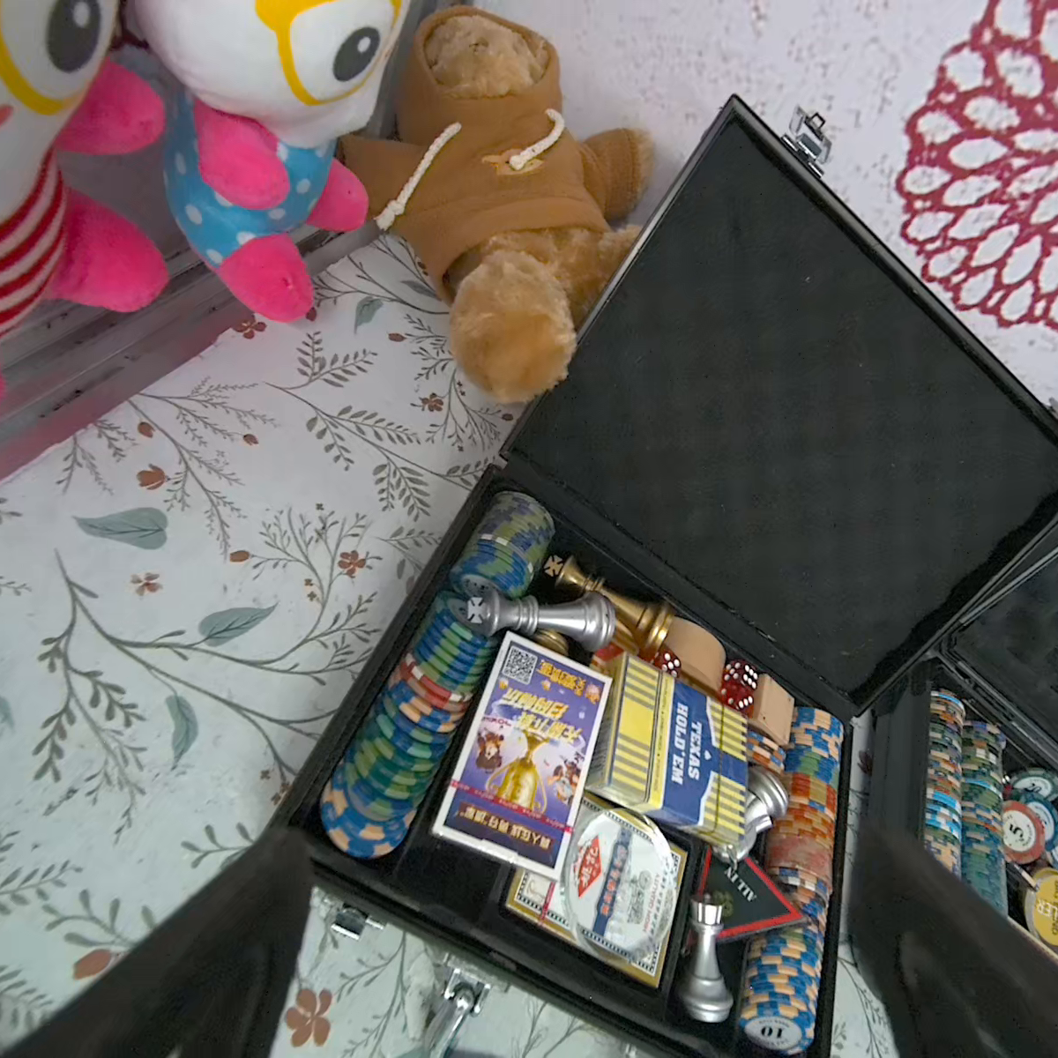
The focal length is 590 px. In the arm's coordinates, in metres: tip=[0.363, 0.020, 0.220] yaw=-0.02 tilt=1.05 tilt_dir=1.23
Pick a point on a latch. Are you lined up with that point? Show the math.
Latch: at (812, 130)
Spot straight below the gripper: (375, 864)
Gap right in the picture ≈ 0.165 m
Gap up in the picture ≈ 0.370 m
Picture right, in the arm's axes = (cos(yaw), sin(yaw)) = (cos(-0.02), sin(-0.02)) = (1.000, -0.020)
Picture up, in the arm's axes = (-sin(yaw), cos(yaw)) = (0.020, 1.000)
Move = gap right * picture right + gap up * picture up = 0.165 * (1.000, -0.020) + 0.370 * (0.020, 1.000) = (0.172, 0.367) m
Target = tip + move = (0.363, 0.020) + (0.172, 0.367) = (0.535, 0.387) m
Length of the move = sqrt(0.172^2 + 0.367^2) = 0.405 m
Lined up (within 0.02 m)? 0.405 >= 0.02, so no
